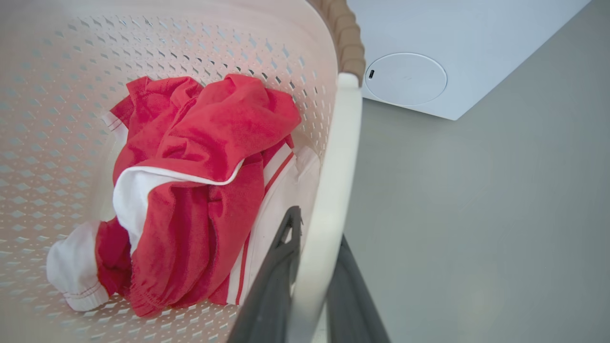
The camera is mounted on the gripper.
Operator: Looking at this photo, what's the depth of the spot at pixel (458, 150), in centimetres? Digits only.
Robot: 23
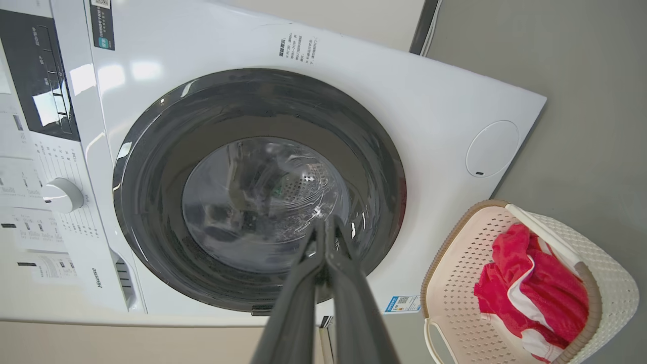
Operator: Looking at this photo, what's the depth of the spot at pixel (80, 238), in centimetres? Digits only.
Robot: 47
